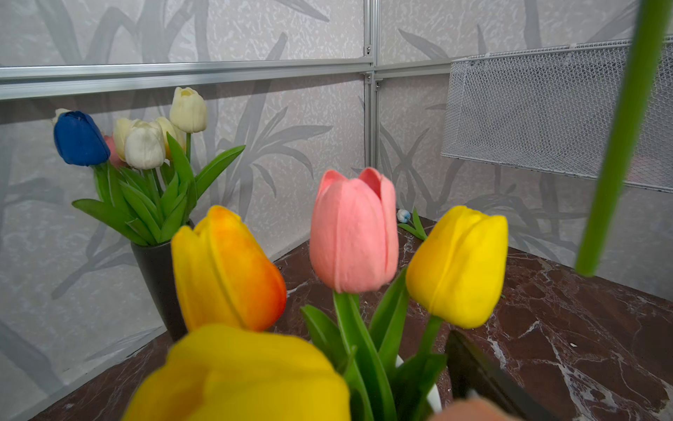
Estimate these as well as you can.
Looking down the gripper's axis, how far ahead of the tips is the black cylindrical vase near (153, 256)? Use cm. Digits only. 17.0
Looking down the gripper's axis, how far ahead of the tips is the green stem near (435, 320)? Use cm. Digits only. 0.9
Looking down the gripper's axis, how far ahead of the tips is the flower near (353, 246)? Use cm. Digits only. 0.6
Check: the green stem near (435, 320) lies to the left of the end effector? No.
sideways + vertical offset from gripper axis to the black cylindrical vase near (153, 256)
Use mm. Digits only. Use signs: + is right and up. -216, -85
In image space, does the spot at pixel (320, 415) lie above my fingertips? No.
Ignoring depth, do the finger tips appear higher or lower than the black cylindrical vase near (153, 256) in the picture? Lower.
